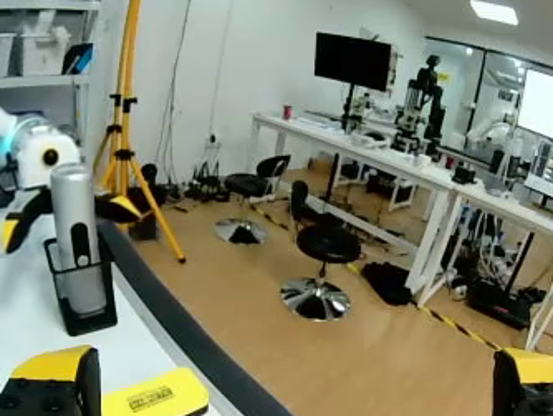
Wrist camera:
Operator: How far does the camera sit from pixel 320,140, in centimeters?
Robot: 210.5 centimeters.
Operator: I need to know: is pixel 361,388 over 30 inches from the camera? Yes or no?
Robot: Yes.
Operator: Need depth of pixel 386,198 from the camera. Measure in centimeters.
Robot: 368.4 centimeters.
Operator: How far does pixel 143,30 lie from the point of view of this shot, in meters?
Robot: 2.204 meters.
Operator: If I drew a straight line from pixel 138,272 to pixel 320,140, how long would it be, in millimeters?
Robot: 1741 millimeters.
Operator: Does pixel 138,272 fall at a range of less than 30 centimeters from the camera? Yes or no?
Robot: No.
